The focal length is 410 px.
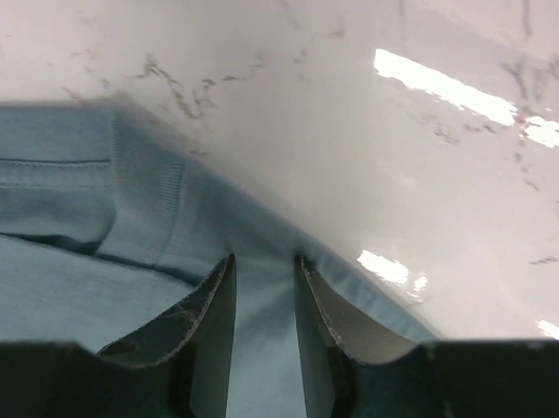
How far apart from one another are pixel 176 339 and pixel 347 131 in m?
0.084

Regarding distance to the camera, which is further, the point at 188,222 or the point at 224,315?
the point at 188,222

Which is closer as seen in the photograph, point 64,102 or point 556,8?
point 556,8

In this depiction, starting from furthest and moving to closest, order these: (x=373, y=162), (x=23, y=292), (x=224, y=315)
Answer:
(x=23, y=292) → (x=373, y=162) → (x=224, y=315)

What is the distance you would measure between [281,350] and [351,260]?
0.052 meters

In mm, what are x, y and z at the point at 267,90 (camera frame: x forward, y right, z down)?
(128, -4, -37)

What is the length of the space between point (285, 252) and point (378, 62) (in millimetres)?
71

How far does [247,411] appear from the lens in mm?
187

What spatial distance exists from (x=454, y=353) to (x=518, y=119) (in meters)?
0.115

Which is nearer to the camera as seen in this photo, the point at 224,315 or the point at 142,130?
the point at 224,315

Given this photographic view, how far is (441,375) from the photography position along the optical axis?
3.3 cm

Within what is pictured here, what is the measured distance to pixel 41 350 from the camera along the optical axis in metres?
0.033

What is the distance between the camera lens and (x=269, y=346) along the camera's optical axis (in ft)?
0.559

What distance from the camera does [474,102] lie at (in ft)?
0.407

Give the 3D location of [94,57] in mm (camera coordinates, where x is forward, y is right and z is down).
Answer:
(129, -59, -48)

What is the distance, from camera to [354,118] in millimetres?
129

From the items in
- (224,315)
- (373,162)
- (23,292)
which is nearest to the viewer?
(224,315)

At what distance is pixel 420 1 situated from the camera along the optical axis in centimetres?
11.5

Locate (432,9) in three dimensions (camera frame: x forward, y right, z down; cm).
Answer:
(11.5, 4.3, -5.6)

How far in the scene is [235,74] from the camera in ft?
0.416

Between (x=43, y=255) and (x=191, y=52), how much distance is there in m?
0.098

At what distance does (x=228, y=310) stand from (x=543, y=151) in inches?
4.28

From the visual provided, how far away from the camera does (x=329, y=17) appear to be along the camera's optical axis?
0.388ft
